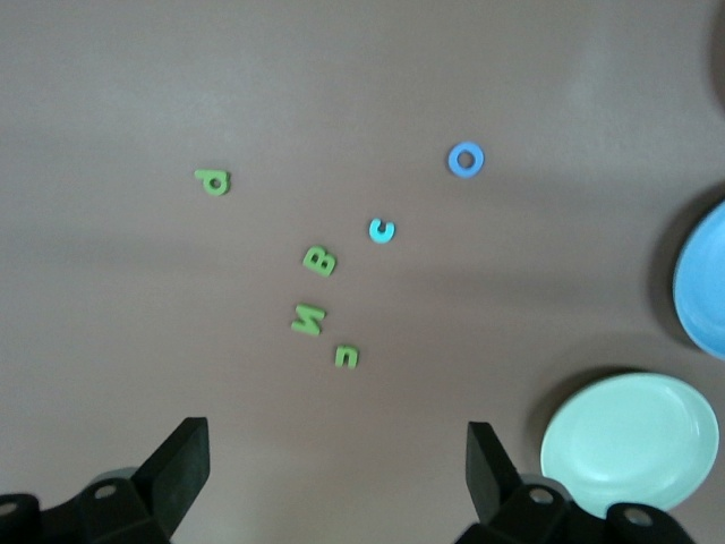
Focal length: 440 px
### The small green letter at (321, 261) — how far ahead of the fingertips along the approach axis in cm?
30.3 cm.

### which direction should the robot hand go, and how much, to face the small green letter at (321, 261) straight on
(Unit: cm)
Left: 3.7 cm; up: 5.2 cm.

